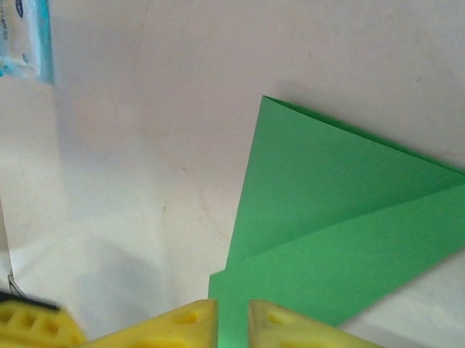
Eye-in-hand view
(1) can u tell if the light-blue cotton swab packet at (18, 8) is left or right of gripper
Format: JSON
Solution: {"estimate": "left"}
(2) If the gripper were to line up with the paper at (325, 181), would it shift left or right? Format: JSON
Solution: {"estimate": "right"}
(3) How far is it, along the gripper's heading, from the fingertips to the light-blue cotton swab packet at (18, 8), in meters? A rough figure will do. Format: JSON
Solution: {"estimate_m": 0.31}
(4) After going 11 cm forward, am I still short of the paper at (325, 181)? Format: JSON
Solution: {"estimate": false}
